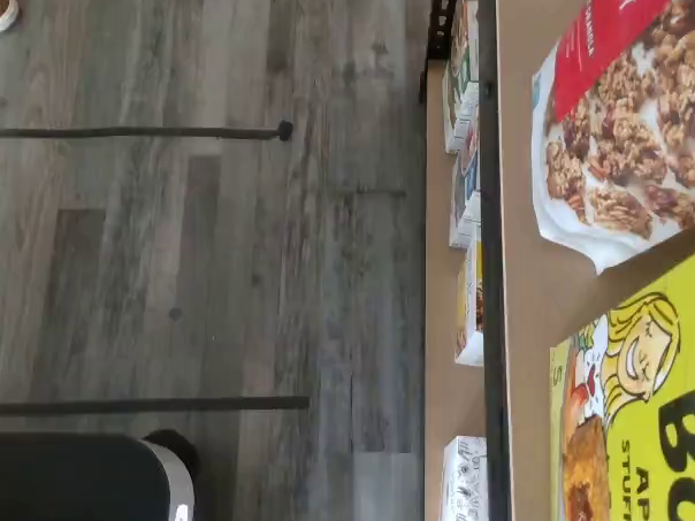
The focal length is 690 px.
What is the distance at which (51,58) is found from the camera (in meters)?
1.25

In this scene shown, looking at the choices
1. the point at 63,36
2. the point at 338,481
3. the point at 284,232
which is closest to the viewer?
the point at 338,481

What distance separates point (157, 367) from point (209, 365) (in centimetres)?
8.2

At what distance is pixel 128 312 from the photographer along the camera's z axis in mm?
1100

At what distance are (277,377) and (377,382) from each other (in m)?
0.15

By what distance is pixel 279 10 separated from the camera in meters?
1.28

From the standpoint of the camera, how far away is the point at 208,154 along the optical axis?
46.28 inches

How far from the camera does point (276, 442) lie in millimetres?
1029

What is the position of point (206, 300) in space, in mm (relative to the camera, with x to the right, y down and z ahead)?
(-222, 64, 1097)

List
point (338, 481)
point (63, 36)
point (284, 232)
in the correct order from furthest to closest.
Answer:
point (63, 36), point (284, 232), point (338, 481)

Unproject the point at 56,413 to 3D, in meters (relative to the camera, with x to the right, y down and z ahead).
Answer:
(-0.441, 0.233, 1.066)

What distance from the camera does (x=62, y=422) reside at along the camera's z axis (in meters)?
1.06

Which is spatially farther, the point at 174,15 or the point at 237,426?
the point at 174,15

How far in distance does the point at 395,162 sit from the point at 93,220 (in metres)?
0.50

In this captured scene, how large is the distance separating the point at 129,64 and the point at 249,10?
0.24 m

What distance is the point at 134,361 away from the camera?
3.534 feet

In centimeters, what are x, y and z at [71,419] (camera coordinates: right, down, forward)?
(-41.7, 24.1, 106.2)

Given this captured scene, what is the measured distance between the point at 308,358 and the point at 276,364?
5.0 cm

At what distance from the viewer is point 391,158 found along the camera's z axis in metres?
1.17

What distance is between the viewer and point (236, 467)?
1.02 m

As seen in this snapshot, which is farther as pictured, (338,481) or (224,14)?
(224,14)

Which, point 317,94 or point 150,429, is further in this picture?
point 317,94

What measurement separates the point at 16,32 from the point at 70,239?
1.402 feet
